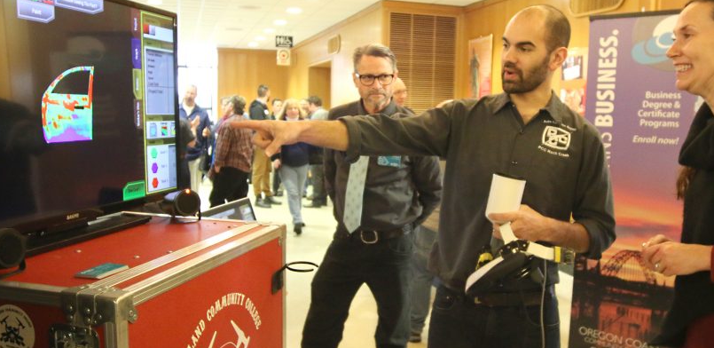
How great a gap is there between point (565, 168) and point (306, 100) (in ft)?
27.0

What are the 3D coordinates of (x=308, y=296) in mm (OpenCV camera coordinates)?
(-371, 933, 4405)

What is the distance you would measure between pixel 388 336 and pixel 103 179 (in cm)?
140

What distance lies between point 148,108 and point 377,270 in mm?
1212

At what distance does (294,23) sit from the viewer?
1112 cm

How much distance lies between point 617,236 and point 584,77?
337cm

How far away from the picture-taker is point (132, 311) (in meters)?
1.01

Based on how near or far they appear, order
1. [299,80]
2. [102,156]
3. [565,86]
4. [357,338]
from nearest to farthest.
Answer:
1. [102,156]
2. [357,338]
3. [565,86]
4. [299,80]

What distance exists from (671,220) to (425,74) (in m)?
6.16

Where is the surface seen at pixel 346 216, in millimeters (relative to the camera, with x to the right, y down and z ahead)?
(-42, 172, 2342)

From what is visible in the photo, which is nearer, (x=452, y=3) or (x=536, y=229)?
(x=536, y=229)

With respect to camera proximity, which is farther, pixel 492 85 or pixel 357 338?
pixel 492 85

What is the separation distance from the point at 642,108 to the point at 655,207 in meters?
0.51

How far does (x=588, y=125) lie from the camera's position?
67.9 inches

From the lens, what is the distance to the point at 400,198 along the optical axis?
240 cm

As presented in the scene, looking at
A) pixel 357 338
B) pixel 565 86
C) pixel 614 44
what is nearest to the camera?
pixel 614 44

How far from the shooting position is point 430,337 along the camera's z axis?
70.0 inches

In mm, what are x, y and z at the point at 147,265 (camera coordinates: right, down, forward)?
(-412, 181, 1148)

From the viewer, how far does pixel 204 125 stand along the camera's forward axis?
7.41 m

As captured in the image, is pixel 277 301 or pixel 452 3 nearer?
pixel 277 301

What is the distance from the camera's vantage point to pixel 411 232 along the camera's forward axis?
2.44 metres

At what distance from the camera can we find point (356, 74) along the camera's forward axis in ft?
8.32

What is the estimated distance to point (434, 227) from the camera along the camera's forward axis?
3.67 metres
